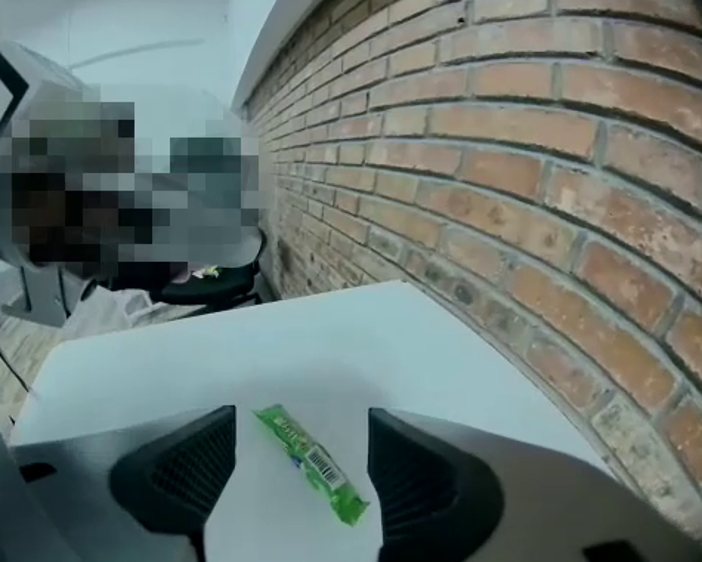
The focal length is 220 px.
How far is the white counter at column 277, row 339 from me, looking through this camera, in centimeters? Answer in a sentence.
From the lens, the white counter at column 277, row 339 is about 25 cm away.
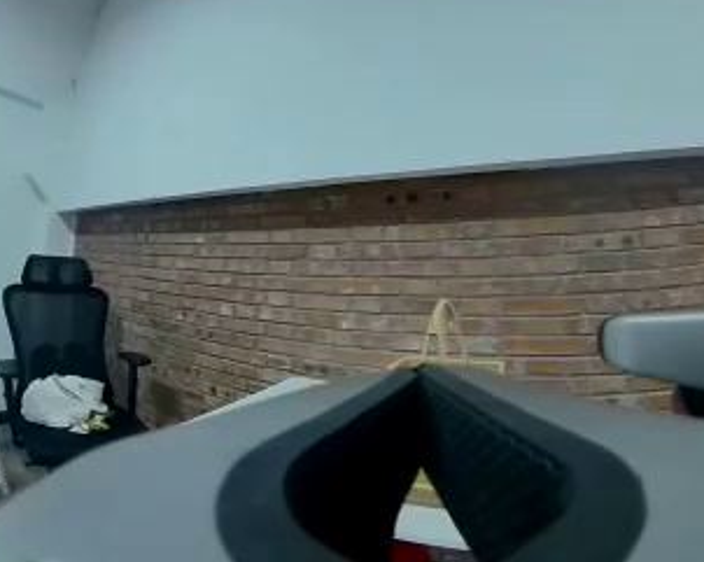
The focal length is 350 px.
How far is pixel column 203, row 229 from me, looking through this camera, in centimeters? Answer in a sentence.
From the lens, pixel column 203, row 229 is about 155 cm away.
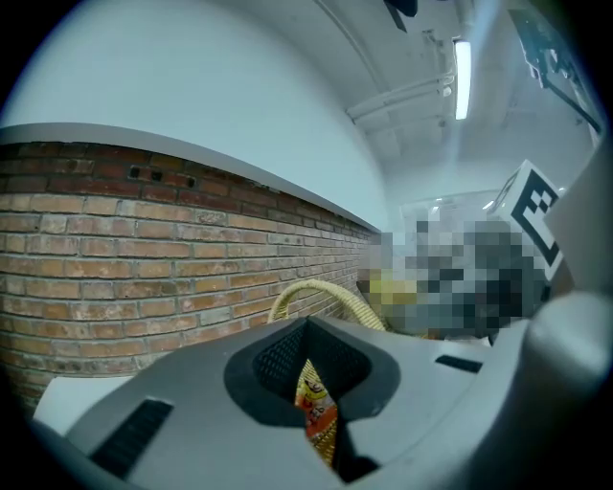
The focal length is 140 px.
How far is the arched handle at column 326, row 289 from me, looking through this camera, in centimeters? Answer in a sentence.
From the lens, the arched handle at column 326, row 289 is about 13 cm away.
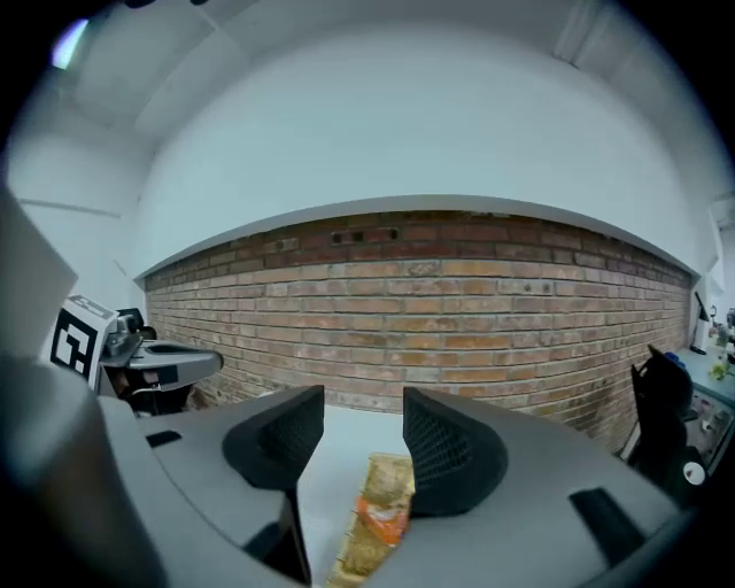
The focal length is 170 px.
How far is pixel column 289, row 419 from me, looking through this camera, in centimeters? Answer in a sentence.
From the lens, pixel column 289, row 419 is about 6 cm away.
